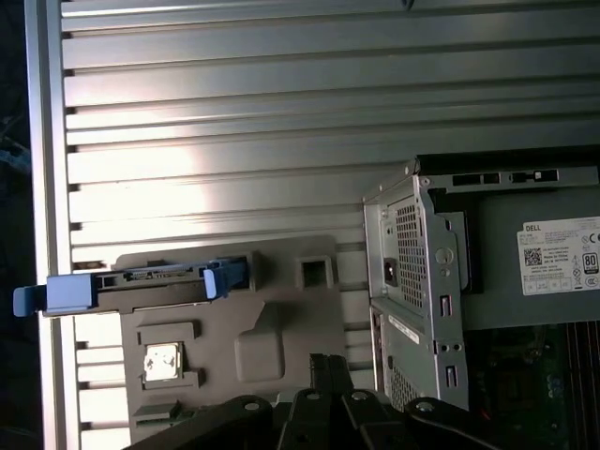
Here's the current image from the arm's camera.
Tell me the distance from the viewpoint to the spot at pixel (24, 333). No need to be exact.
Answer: Maybe 116cm.
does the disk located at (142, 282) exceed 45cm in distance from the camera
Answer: no
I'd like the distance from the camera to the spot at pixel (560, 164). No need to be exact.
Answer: Somewhere near 21cm.
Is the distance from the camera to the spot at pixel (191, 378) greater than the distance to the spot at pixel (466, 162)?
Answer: yes
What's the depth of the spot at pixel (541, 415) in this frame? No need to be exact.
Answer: Close to 35cm.
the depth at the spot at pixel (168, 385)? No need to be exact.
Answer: Roughly 35cm from the viewpoint.
